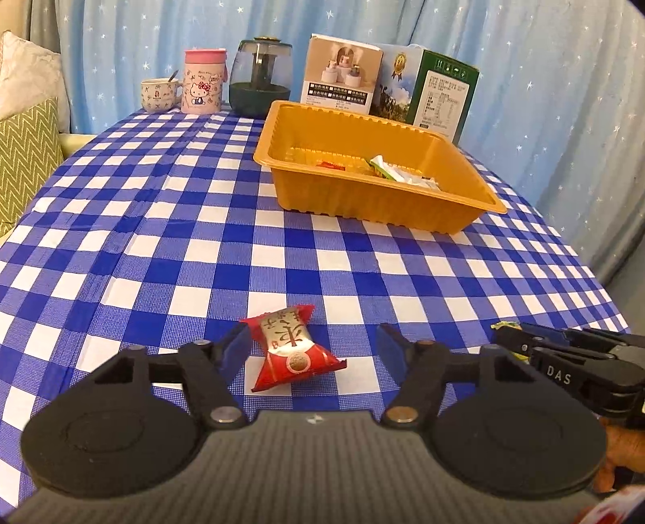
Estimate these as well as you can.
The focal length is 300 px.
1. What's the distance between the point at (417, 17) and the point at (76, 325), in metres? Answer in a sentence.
The distance is about 0.926 meters.
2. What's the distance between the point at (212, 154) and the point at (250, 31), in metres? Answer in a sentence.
The distance is about 0.569 meters.
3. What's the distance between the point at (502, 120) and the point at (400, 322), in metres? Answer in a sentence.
The distance is about 0.845 meters.
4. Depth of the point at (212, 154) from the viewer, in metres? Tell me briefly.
0.377 meters from the camera.
